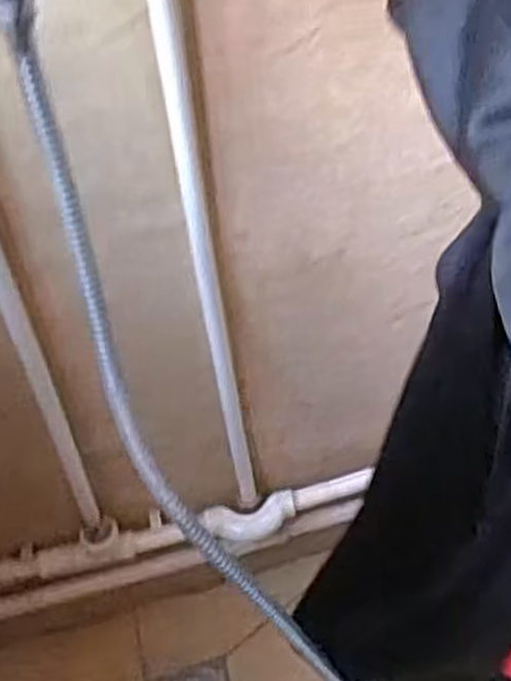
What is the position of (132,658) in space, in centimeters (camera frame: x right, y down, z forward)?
(-13.9, 35.8, 102.5)

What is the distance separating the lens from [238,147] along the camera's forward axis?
23.49 inches

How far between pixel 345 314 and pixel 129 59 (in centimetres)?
32.0

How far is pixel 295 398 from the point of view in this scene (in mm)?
829

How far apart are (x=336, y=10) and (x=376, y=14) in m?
0.029

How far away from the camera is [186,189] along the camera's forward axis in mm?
616

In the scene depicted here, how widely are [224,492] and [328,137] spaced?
0.436 m

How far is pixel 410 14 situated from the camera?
0.326 metres

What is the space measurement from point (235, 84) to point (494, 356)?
0.253 metres

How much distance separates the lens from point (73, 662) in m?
1.021

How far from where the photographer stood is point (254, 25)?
0.526 meters

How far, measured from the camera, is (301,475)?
91.7 centimetres

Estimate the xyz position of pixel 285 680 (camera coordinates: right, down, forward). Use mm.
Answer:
(36, 366, 974)

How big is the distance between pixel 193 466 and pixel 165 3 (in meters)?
0.489

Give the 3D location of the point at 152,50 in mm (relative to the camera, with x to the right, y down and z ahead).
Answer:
(-68, -194, 532)

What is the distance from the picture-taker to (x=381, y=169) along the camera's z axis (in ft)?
2.104

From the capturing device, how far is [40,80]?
1.390ft
